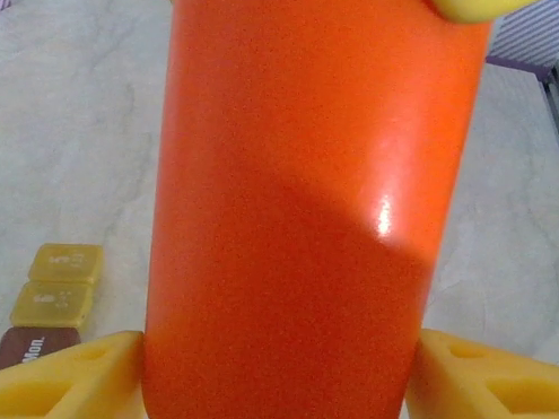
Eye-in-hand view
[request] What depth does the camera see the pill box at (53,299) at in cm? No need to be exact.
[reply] 26 cm
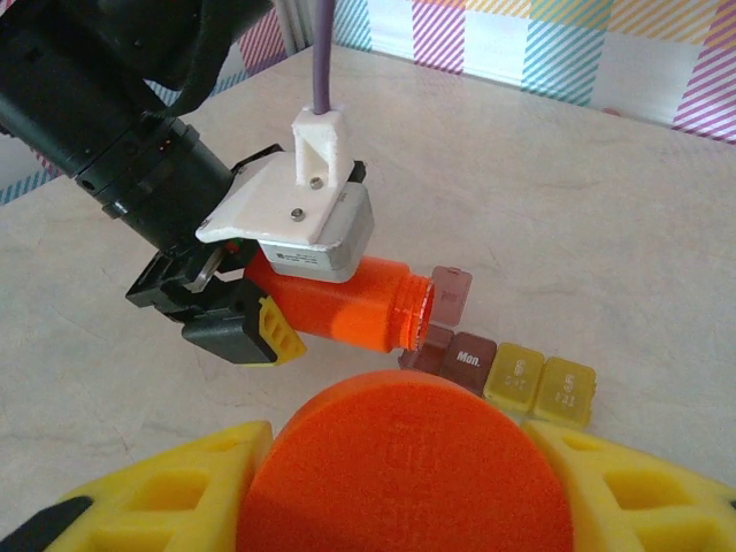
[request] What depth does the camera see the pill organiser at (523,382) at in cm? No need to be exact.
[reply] 27 cm
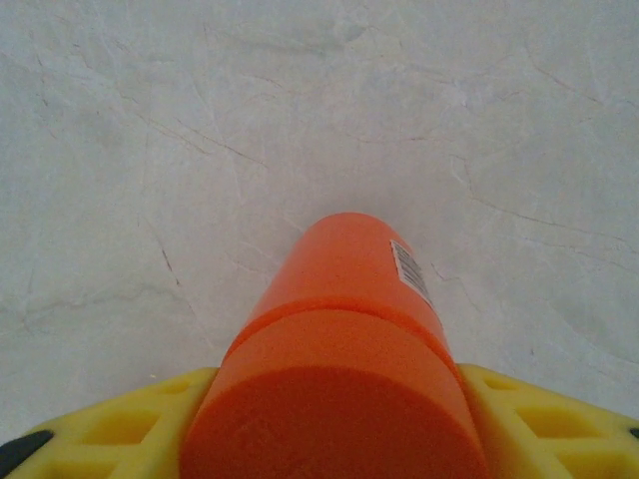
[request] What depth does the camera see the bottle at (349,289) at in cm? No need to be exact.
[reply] 8 cm
